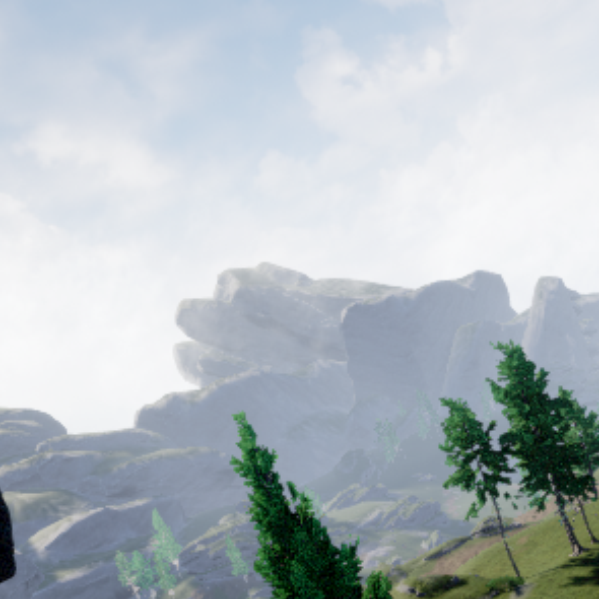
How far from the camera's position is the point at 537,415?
37.0 metres

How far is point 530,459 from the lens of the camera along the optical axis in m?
37.3

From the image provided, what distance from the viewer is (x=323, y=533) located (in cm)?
1025

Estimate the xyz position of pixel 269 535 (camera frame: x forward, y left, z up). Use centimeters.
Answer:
(1043, 46, -395)

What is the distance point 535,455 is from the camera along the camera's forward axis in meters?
36.6

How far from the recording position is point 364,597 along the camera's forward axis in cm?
1086

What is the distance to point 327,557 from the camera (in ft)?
33.2

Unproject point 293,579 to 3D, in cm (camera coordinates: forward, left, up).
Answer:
(953, 6, -434)

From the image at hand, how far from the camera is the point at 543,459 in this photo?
118 feet

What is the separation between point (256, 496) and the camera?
35.3ft

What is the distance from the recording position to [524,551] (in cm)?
4280
